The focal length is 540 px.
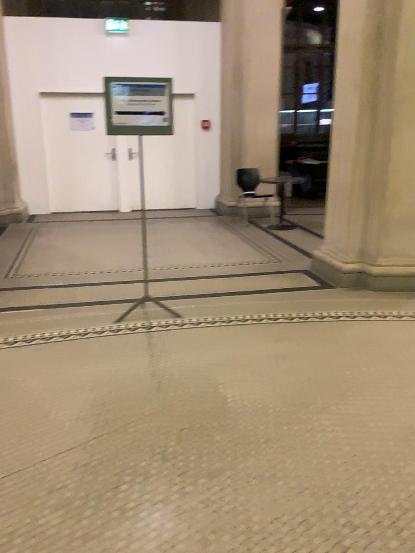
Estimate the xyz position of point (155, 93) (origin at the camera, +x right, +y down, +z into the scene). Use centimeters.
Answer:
(-39, -136, 406)

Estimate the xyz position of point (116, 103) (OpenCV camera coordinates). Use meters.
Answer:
(-0.66, -1.26, 3.97)

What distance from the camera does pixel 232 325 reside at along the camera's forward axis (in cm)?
420

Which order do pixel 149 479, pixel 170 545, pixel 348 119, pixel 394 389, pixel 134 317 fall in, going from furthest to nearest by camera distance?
1. pixel 348 119
2. pixel 134 317
3. pixel 394 389
4. pixel 149 479
5. pixel 170 545

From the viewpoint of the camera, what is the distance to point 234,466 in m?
2.45

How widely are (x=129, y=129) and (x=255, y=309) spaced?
5.71ft

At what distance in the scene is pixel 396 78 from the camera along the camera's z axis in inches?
181

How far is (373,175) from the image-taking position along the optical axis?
4.90m

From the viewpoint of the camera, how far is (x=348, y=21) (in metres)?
4.66

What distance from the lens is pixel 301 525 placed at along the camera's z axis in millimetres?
2078

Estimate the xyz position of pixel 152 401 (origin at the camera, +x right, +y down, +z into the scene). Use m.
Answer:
(-0.31, 0.70, 3.04)

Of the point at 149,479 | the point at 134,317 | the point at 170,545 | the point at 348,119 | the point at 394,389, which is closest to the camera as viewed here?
the point at 170,545

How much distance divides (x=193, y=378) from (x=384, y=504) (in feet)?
4.64

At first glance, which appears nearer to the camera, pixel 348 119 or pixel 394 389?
pixel 394 389

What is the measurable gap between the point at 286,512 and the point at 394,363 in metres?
1.66

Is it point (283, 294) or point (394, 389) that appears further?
point (283, 294)

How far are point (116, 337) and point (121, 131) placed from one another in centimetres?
152

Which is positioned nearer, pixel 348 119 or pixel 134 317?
pixel 134 317

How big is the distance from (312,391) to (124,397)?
1083mm

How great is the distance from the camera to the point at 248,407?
2.98 metres

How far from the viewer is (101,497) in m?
2.25

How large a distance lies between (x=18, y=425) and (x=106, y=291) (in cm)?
223

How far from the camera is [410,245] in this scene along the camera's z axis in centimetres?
493
